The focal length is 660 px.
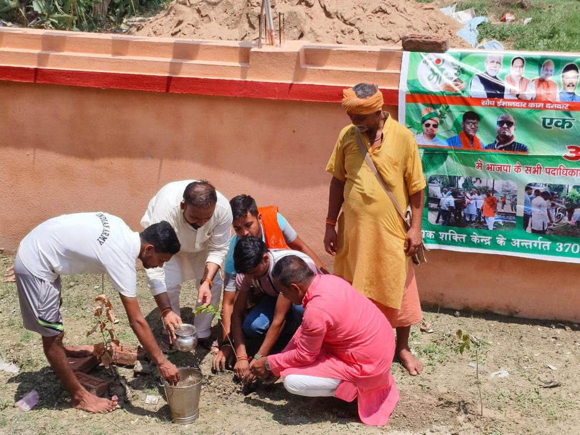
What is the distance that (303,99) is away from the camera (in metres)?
5.19

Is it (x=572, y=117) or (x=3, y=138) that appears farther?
(x=3, y=138)

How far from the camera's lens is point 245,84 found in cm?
529

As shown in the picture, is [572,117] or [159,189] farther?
[159,189]

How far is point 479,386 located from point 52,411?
2.79m

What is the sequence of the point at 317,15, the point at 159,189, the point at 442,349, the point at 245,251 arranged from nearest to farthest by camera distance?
the point at 245,251 → the point at 442,349 → the point at 159,189 → the point at 317,15

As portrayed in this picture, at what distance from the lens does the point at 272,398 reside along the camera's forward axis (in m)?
4.34

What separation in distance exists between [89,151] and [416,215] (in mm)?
3027

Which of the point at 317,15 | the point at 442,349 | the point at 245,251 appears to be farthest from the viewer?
the point at 317,15

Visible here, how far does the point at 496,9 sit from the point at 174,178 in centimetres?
658

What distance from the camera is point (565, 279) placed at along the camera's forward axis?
5164mm

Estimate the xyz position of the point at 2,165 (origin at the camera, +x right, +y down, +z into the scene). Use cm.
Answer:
(-260, -47, 598)

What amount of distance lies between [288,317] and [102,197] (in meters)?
2.28

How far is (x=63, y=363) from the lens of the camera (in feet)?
13.2

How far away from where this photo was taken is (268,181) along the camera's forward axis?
5547mm

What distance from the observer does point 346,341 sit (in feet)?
12.8

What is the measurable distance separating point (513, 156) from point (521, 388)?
5.51 ft

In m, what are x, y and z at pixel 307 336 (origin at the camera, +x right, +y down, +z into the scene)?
(0.10, 0.69, 3.84)

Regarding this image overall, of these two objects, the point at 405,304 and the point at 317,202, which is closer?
the point at 405,304

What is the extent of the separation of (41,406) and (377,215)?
249 centimetres

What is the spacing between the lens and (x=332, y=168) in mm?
4547

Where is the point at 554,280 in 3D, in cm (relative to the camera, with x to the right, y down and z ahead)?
(208, 50, 518)

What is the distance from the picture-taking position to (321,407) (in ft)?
13.8
